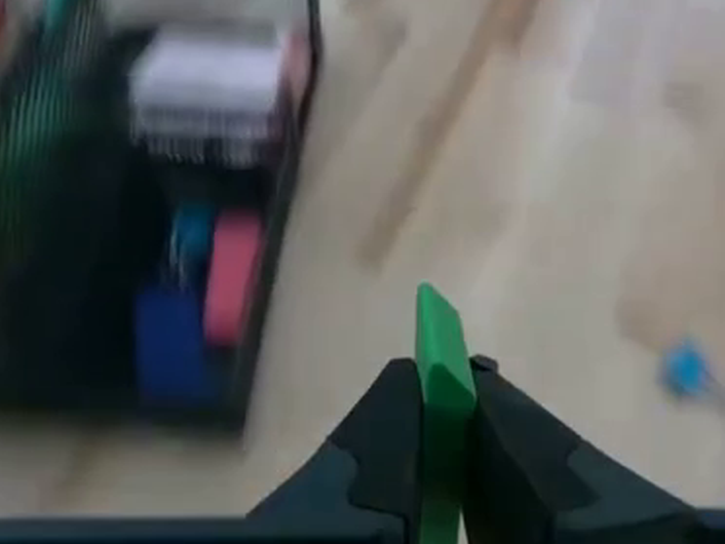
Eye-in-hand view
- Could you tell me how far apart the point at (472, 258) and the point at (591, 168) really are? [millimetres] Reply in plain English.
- I get 78 mm.
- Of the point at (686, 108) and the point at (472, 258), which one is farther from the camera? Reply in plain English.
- Farther: the point at (686, 108)
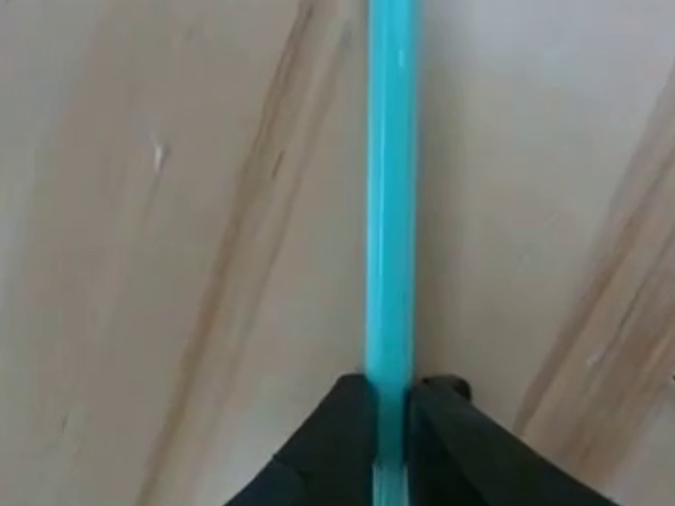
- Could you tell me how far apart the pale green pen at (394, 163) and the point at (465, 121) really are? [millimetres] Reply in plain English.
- I get 13 mm.
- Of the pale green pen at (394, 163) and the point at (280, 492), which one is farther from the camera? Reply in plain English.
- Farther: the pale green pen at (394, 163)
